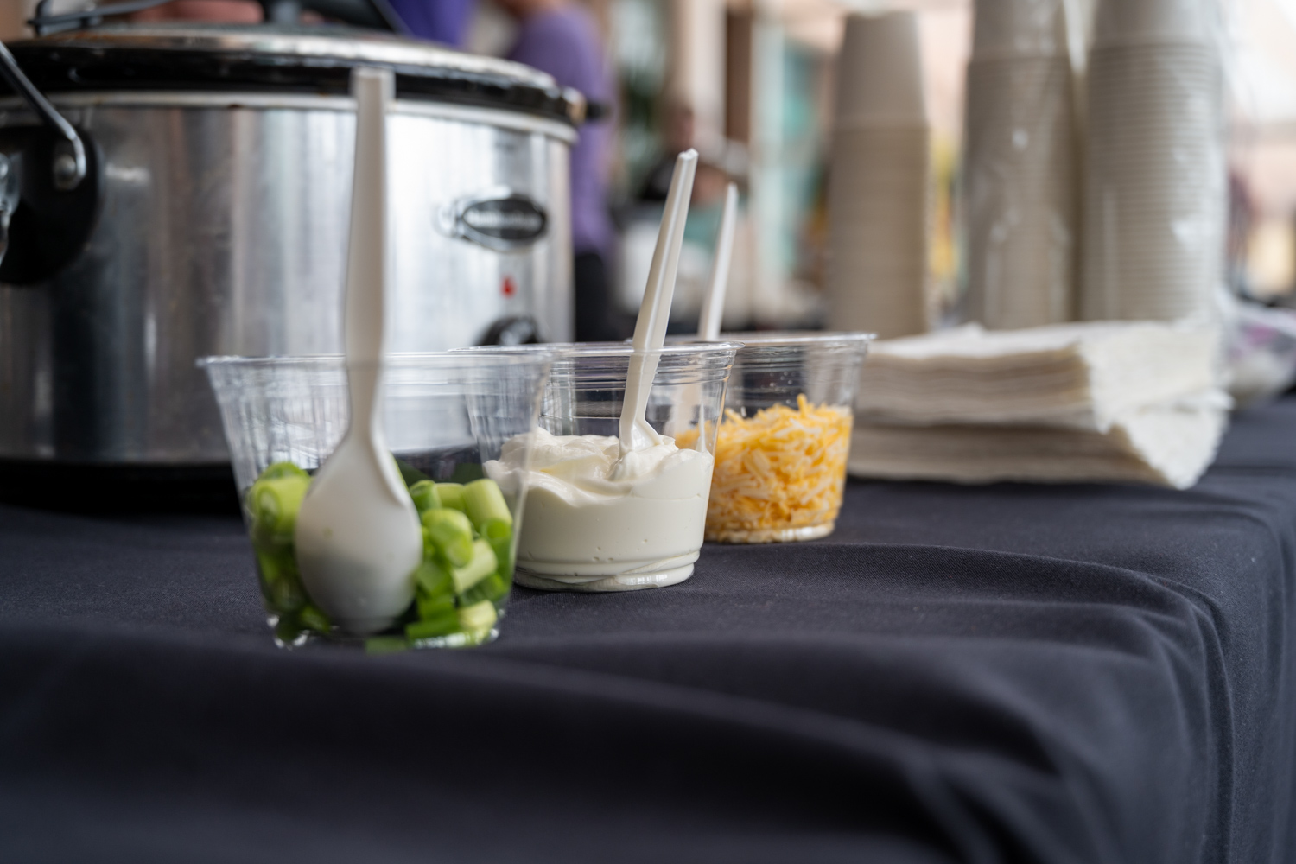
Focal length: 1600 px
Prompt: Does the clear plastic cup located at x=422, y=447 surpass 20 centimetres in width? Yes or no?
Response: No.

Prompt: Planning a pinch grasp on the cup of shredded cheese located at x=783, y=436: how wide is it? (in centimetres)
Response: 7.7

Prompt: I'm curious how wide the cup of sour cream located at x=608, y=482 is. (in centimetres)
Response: 8.9

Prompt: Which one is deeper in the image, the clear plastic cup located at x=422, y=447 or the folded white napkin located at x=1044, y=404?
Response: folded white napkin

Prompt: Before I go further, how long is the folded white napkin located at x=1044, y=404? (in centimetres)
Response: 16.4

